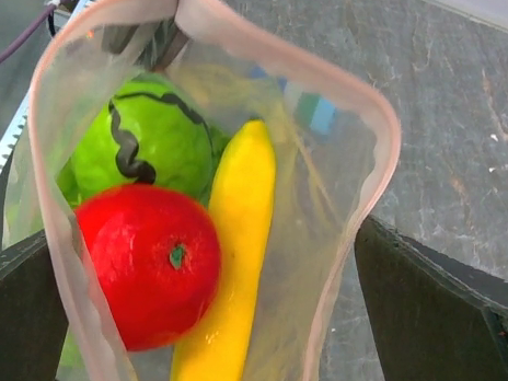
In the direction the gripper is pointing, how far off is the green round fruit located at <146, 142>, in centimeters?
6.3
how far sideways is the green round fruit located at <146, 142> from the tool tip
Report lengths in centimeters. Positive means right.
-3.3
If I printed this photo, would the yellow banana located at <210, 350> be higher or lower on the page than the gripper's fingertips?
lower
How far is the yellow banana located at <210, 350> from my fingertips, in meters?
0.094
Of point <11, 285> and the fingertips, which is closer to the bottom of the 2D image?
point <11, 285>
